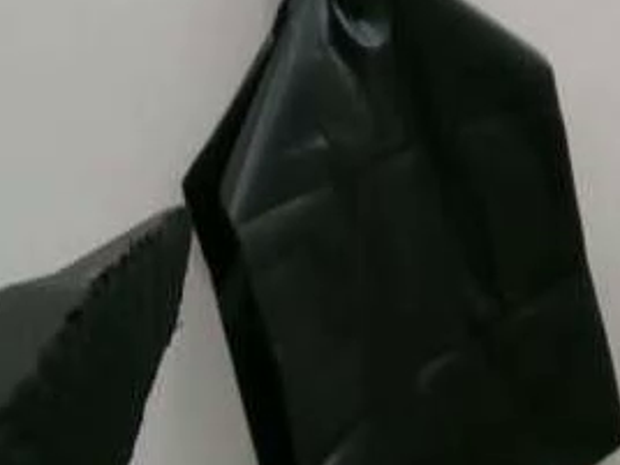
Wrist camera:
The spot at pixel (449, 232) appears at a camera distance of 0.554 m.
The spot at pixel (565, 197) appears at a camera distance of 0.592 m.
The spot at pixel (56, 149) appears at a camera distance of 0.458 m.
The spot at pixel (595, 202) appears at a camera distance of 0.679 m.
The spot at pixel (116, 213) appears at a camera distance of 0.471 m.
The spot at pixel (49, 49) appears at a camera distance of 0.463 m.
